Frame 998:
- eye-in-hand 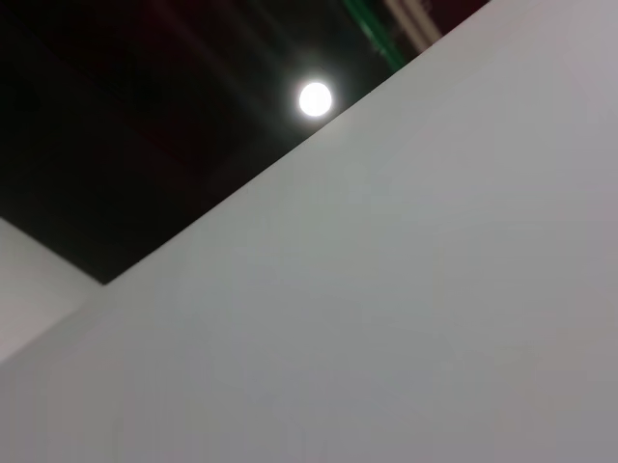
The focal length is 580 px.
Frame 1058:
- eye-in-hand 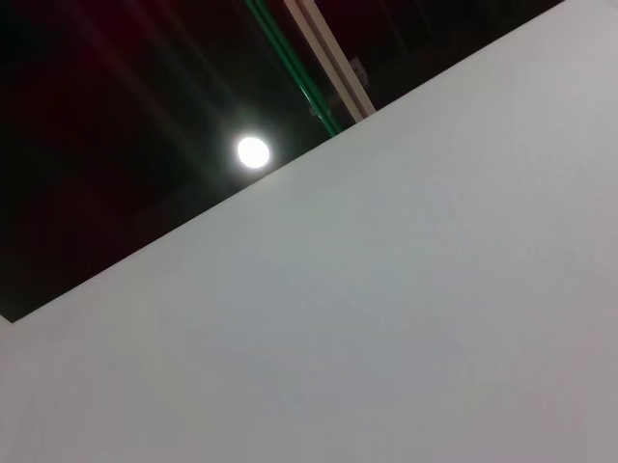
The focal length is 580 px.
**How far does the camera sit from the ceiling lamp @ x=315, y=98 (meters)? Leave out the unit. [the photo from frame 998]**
3.79

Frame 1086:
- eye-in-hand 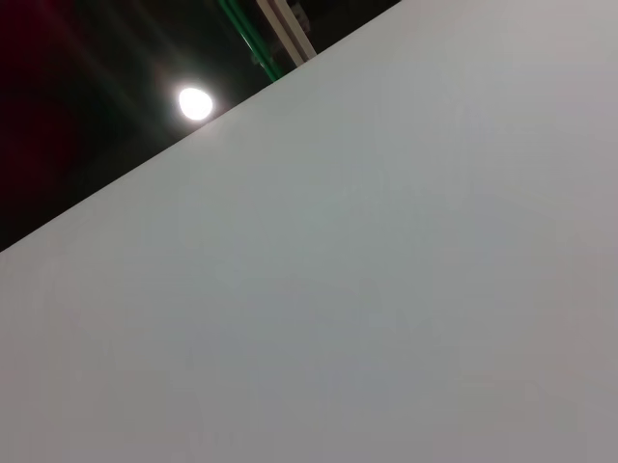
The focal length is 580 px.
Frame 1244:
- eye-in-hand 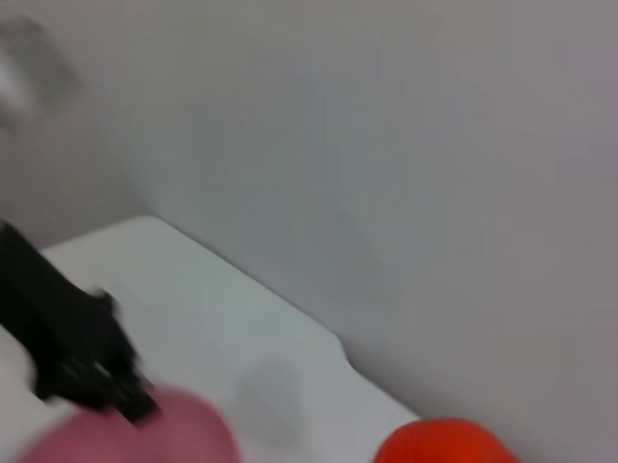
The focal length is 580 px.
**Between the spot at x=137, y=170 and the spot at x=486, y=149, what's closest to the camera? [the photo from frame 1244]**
spot at x=486, y=149

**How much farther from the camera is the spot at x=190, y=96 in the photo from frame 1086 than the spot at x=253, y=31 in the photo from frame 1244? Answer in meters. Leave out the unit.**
3.17

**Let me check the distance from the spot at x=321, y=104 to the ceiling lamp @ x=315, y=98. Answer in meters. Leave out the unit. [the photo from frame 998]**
0.05

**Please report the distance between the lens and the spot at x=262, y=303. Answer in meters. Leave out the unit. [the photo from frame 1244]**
0.67

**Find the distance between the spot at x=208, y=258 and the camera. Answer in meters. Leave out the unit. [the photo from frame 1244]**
0.75

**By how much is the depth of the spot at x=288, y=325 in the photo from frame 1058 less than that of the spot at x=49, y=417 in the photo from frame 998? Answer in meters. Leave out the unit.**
0.31

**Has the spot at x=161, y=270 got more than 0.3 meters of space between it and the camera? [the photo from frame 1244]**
yes

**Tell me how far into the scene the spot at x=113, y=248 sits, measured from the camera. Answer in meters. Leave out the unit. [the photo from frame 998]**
4.23

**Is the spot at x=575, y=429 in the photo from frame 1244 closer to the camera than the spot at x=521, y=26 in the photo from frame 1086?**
yes

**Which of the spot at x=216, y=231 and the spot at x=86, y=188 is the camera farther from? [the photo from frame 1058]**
spot at x=86, y=188

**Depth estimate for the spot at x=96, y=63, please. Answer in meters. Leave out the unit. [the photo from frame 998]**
3.65

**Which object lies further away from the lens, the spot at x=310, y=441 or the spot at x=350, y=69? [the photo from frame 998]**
spot at x=350, y=69

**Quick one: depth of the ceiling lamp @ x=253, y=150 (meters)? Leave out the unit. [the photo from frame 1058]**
3.83

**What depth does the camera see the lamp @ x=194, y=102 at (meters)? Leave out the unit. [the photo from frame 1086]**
3.71

